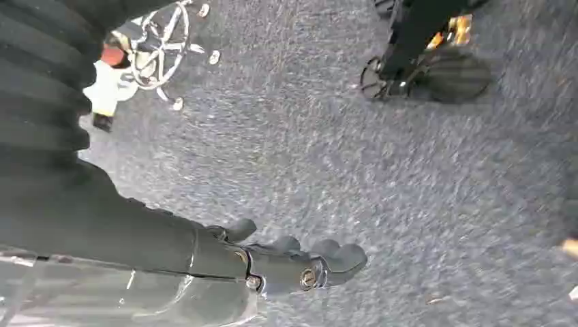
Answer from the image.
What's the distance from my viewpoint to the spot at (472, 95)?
around 57.1 centimeters

